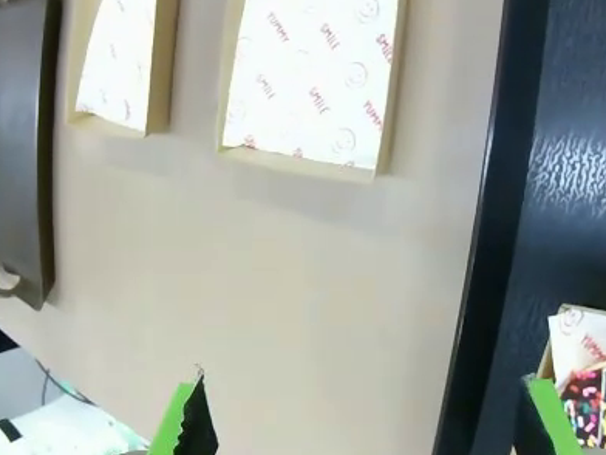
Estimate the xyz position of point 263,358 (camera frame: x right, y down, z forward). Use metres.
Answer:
(-0.033, 0.105, 0.444)

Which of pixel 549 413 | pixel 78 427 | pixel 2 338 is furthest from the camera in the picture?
pixel 2 338

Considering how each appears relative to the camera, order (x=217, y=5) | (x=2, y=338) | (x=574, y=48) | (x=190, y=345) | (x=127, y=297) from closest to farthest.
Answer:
(x=574, y=48), (x=217, y=5), (x=190, y=345), (x=127, y=297), (x=2, y=338)

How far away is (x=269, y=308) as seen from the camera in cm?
42.9

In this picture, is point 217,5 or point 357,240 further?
point 217,5

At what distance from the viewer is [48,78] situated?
0.56 meters

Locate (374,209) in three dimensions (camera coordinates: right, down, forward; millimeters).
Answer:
(46, -12, 363)

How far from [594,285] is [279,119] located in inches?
9.36

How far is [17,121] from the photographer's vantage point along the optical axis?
63.4 centimetres

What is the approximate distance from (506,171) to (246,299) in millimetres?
235

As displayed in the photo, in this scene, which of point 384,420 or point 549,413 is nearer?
point 549,413

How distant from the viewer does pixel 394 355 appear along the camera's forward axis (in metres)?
0.37

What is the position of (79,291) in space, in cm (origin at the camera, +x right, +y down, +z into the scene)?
(-25.3, 7.1, 60.0)

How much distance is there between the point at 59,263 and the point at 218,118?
0.33 meters

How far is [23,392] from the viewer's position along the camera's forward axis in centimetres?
286.9

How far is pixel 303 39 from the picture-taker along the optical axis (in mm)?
373

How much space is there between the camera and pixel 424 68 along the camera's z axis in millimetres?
327

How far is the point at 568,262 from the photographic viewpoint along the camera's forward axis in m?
0.29

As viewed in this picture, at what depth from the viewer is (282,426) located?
1.456ft

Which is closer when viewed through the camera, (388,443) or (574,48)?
(574,48)

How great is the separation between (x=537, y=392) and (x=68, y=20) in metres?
0.59

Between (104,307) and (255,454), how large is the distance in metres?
0.23

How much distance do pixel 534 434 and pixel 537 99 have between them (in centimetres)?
22.3
